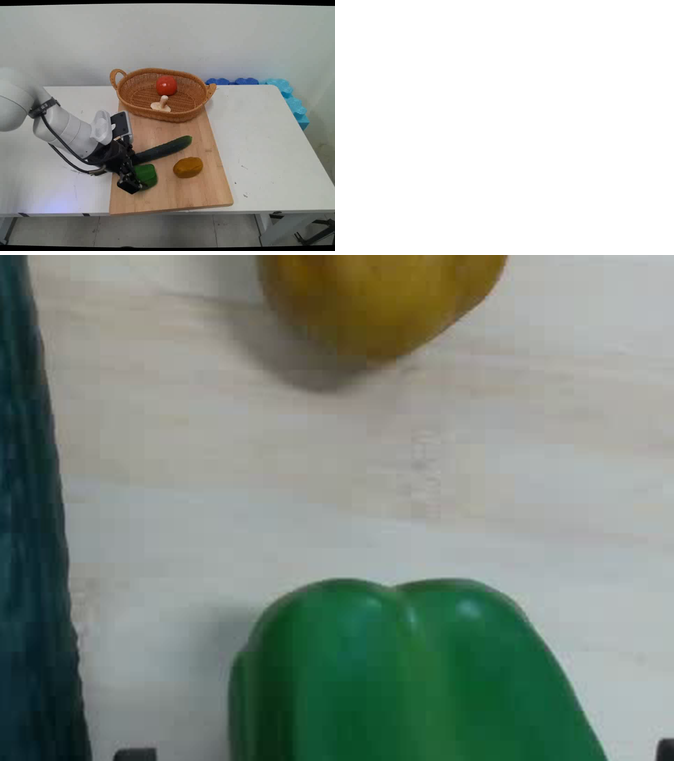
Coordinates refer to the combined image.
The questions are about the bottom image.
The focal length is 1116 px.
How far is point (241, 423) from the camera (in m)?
0.262
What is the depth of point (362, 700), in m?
0.191
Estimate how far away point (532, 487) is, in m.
0.260
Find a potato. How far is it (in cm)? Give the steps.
Position in the image: (383, 270)
Edges: (263, 285), (494, 285)
Span in the image = 494 - 263 = 231 px
Actual span ≈ 4.8 cm
Depth = focal length × actual span / span in the image = 1116 × 4.8 / 231 = 23.2 cm
